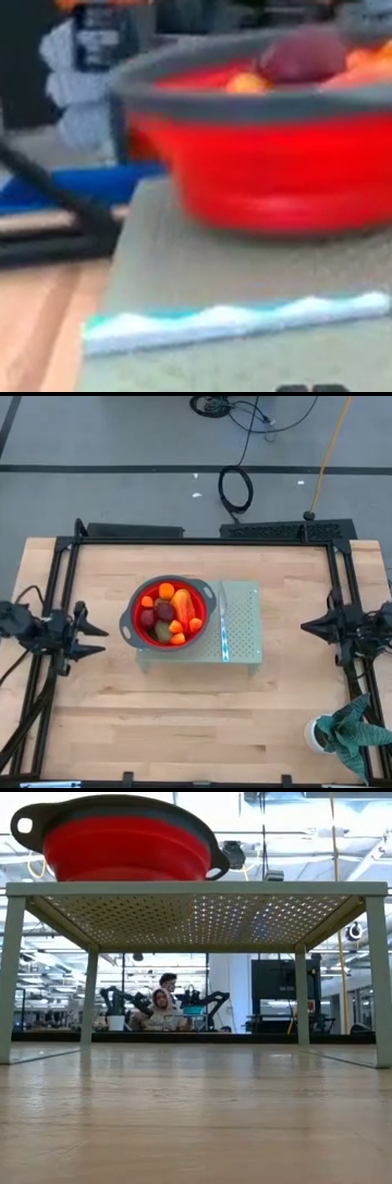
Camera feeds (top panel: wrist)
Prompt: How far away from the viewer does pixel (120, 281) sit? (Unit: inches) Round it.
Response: roughly 14 inches

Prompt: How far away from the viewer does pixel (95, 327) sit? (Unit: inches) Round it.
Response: roughly 11 inches

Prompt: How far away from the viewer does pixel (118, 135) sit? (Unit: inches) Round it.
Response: roughly 116 inches

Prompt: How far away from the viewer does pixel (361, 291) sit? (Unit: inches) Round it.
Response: roughly 12 inches

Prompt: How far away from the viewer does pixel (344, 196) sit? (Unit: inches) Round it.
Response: roughly 14 inches

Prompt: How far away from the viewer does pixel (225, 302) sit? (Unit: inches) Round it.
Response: roughly 13 inches

